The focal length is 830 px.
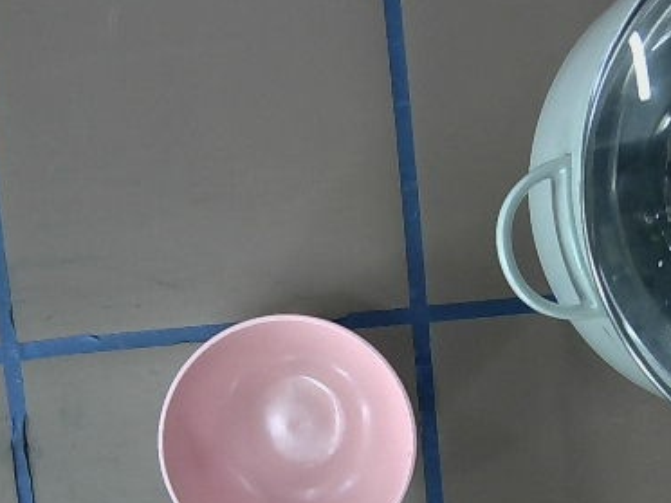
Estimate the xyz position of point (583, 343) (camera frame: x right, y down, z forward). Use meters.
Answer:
(0.143, 0.053, 0.472)

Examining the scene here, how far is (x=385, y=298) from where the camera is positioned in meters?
0.48

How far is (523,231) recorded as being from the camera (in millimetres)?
474

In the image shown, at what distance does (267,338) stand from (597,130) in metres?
0.20

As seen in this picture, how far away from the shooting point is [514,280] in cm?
36.0

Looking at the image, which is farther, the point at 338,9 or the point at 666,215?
the point at 338,9

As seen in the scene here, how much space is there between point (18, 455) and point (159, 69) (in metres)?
0.24

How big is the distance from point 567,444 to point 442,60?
0.763 ft

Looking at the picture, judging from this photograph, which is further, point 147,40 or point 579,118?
point 147,40

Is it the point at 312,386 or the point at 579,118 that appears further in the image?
the point at 312,386

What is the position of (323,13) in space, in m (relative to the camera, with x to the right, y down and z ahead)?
(-0.006, -0.134, 0.483)

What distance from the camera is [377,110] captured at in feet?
1.58

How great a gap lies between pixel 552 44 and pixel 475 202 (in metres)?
0.10

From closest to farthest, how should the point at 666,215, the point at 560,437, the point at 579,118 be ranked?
1. the point at 579,118
2. the point at 666,215
3. the point at 560,437

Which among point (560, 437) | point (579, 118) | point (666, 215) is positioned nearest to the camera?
point (579, 118)

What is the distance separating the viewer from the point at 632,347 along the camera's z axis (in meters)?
0.34

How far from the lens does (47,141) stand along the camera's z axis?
494 mm

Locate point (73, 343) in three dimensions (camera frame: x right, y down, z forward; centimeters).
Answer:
(-15.2, 5.4, 49.3)

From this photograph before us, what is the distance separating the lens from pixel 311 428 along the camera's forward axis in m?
0.47

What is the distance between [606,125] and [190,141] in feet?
0.79

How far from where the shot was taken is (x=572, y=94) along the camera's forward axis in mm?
373

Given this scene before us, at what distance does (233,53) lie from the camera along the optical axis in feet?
1.60

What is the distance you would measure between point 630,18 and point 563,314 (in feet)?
0.41
